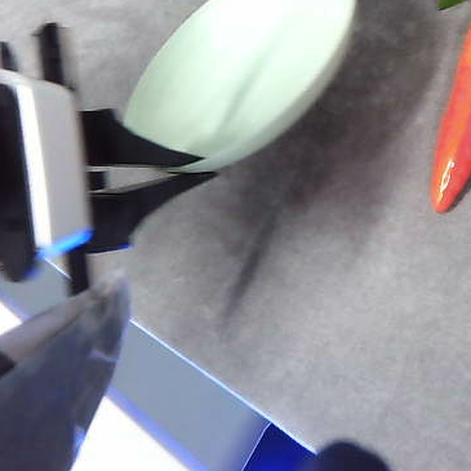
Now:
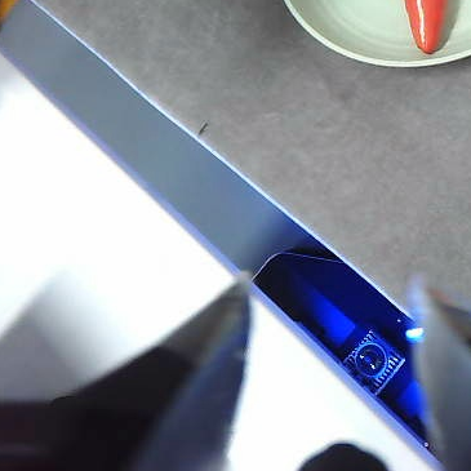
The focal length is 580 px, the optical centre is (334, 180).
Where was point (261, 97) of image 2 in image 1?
[170, 267]
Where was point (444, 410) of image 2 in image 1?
on the gripper
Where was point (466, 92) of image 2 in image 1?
[333, 234]
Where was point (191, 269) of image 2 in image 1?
[114, 439]
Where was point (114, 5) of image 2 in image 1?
hidden
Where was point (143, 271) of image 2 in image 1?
hidden
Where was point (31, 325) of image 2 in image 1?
out of view
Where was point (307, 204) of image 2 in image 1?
[211, 358]
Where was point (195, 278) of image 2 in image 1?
[118, 448]
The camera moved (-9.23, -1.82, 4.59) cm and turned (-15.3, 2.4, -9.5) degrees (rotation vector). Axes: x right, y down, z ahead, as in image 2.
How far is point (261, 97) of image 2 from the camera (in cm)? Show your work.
Match in image 1: (170, 267)
Lens distortion: small
Corrected for the turn = (170, 267) rotated by (15.3, -2.4, 9.5) degrees = (144, 81)
Shift in x = 144 - 261 = -117 px
Pixels from centre = 144 - 334 = -190 px
Depth = (focal length * move right - pixels from centre * move ahead) / shift = (580 * (-9.23) - (-190) * 4.59) / (-117) = (-5353.4 - (-872.1)) / (-117) = -4481.3 / (-117) = 38.3 cm
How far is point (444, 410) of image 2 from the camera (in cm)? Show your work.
Match in image 1: it moves with the camera, so can't triangulate
Estimated depth ~ 10.9 cm
